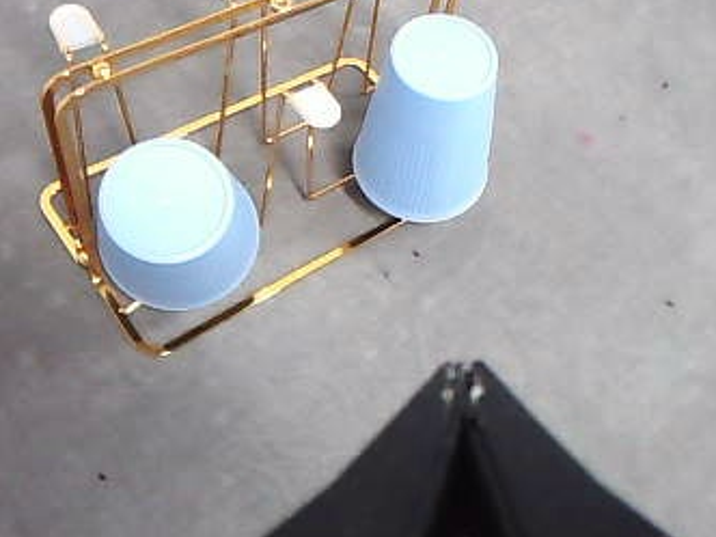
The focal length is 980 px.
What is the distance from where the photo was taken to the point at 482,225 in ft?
2.07

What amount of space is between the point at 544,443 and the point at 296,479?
44.8 cm

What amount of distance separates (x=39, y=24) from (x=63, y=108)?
0.807ft

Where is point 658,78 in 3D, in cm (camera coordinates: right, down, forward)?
(22.6, -14.3, 71.3)

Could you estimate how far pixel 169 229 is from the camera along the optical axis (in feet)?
1.44

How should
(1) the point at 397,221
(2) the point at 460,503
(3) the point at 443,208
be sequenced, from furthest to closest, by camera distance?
(1) the point at 397,221, (3) the point at 443,208, (2) the point at 460,503

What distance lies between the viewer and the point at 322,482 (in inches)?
21.23

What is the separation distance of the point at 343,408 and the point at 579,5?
0.38m

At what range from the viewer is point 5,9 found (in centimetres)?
66.9

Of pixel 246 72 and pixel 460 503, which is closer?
pixel 460 503

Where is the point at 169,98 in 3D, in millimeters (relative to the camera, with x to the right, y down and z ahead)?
(-123, -112, 651)

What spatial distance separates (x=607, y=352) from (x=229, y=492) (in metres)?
0.24

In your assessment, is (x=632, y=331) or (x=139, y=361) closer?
(x=139, y=361)

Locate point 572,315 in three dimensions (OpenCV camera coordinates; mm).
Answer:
(134, 30, 604)

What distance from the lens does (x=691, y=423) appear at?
1.894 feet

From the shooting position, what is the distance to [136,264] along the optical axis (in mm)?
444

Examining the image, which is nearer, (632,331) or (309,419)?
(309,419)

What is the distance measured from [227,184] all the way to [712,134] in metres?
0.41

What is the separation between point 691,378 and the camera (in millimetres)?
592

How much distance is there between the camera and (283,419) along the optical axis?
0.55m

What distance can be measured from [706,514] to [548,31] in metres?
0.37

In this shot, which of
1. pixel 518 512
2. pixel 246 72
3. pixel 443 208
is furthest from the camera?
pixel 246 72

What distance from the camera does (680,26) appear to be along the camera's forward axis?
2.438 feet
